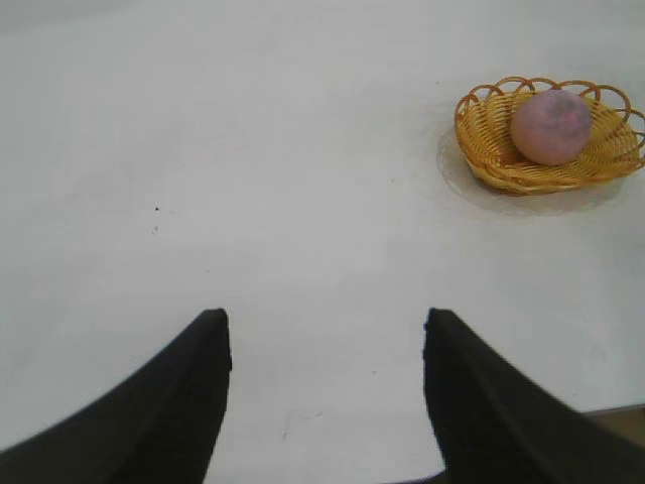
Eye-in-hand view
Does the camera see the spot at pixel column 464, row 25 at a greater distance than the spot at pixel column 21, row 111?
yes
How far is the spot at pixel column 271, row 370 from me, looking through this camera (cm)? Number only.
35.3
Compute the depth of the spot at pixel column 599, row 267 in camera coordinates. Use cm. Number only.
41.1
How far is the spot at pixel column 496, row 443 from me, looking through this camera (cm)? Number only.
7.9
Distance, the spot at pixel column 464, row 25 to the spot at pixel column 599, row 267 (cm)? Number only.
32.2
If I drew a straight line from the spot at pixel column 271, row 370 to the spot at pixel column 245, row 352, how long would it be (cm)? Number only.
2.3
